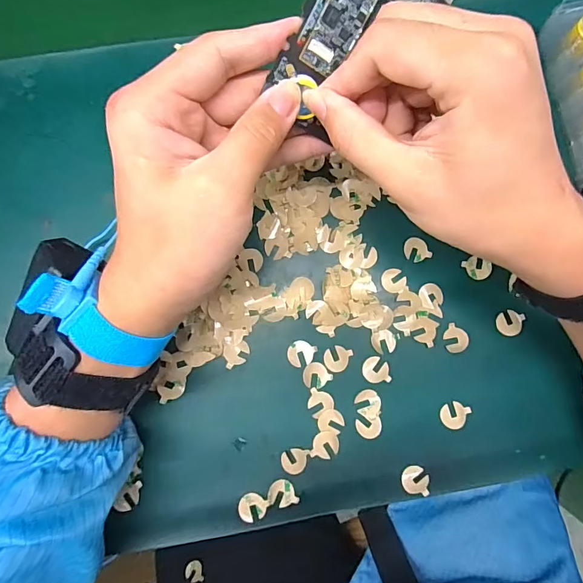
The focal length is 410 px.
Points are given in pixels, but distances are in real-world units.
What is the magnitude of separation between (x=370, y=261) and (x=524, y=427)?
0.15 meters

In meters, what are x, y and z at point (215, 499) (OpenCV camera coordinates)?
(-0.049, 0.136, 0.290)

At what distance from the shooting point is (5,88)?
0.31 m

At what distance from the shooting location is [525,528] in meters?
0.43

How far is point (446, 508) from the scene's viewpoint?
447 millimetres

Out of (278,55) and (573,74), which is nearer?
(278,55)

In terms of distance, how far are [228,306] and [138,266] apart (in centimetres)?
10.1

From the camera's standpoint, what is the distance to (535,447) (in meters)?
0.28

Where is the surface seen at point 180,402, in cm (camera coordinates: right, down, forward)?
(-7.4, 7.4, 29.3)

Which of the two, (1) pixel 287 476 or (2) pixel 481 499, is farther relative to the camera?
(2) pixel 481 499

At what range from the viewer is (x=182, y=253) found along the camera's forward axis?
186 mm

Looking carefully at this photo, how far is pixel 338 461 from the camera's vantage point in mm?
286

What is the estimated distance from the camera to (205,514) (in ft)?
0.95

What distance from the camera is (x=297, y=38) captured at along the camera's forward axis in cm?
18.9

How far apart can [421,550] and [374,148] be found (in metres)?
0.42

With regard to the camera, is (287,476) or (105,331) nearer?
(105,331)

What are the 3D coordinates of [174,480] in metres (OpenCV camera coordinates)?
(-0.077, 0.125, 0.292)

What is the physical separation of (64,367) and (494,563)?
1.400ft

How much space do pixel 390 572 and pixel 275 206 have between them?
1.214 ft

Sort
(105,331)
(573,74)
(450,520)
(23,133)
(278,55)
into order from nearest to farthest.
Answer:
(278,55) → (105,331) → (573,74) → (23,133) → (450,520)

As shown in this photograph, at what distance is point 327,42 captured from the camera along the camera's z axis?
0.634ft

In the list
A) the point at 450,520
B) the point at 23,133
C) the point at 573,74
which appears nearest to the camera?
the point at 573,74

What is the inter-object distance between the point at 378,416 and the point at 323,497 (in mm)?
64
